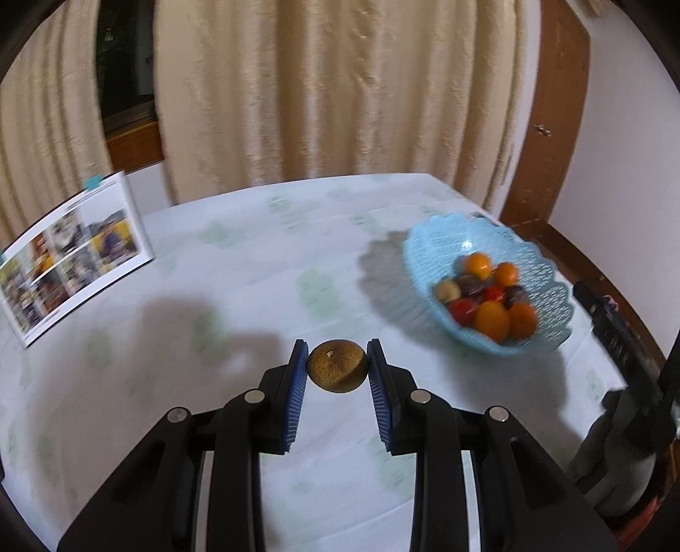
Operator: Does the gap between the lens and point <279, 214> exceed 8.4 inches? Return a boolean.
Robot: true
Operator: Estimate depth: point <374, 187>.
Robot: around 18.9 inches
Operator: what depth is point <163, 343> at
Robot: around 8.6 inches
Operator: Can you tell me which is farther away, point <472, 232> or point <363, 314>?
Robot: point <472, 232>
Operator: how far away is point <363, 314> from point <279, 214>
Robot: around 8.8 inches
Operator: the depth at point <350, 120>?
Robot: around 23.5 inches
